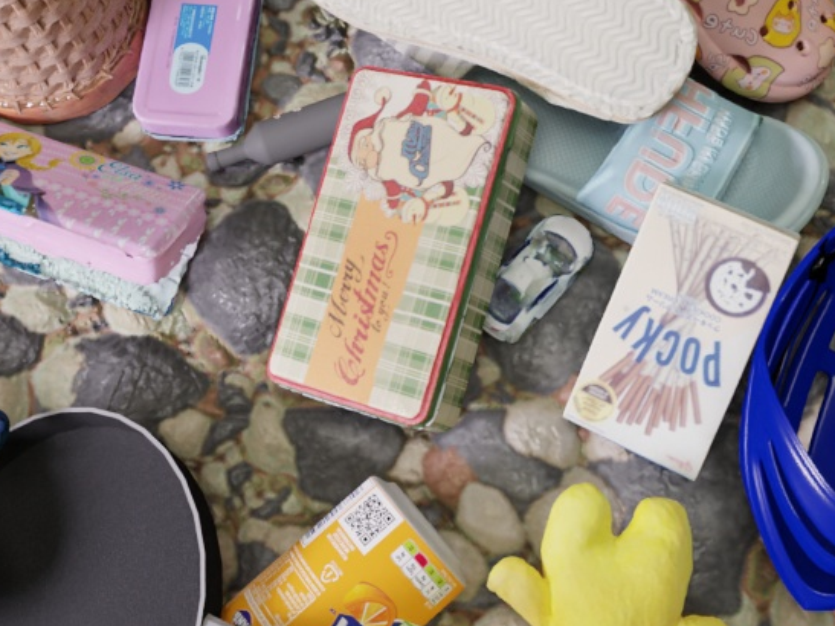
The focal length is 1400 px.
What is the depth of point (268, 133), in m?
0.897
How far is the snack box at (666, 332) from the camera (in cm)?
79.0
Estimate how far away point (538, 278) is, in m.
0.834
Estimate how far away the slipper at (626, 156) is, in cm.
84.5
